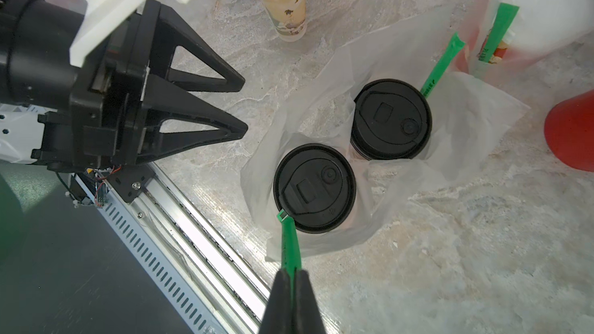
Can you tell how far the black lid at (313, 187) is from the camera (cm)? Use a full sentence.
From the viewpoint of this photo, the black lid at (313, 187) is 28.2 cm away.
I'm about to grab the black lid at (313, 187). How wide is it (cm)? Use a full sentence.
The span of the black lid at (313, 187) from edge to edge is 8.7 cm.
